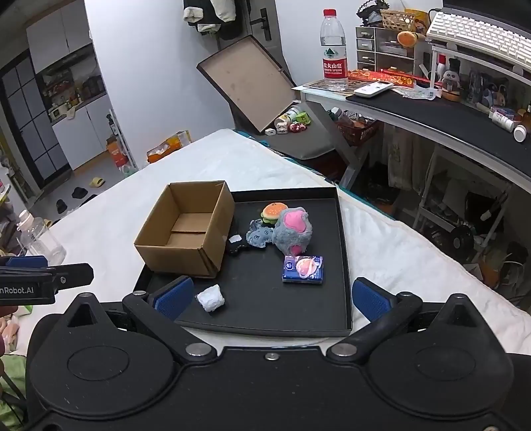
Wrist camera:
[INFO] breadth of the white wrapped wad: 4.0cm
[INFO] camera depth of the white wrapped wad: 39.6cm
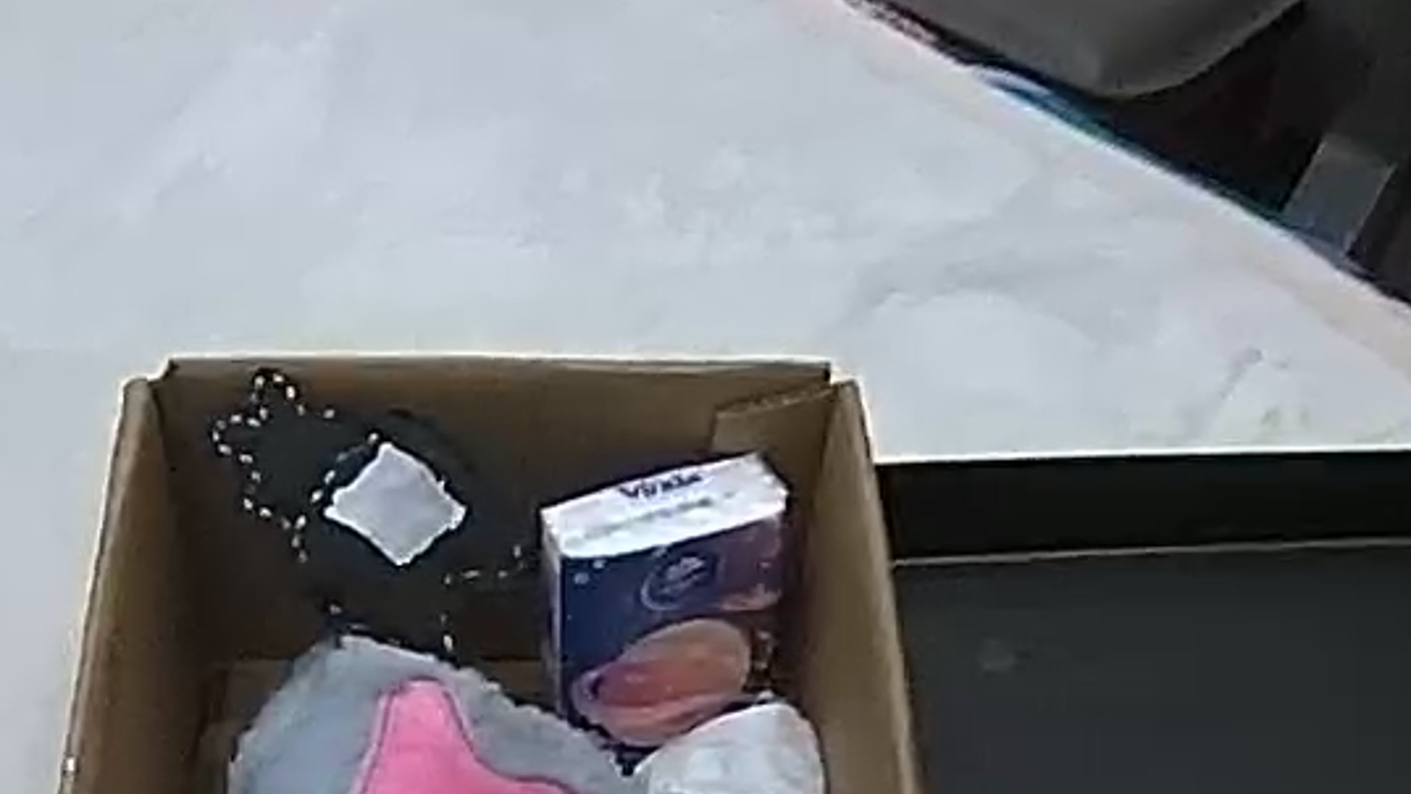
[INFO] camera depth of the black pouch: 38.2cm
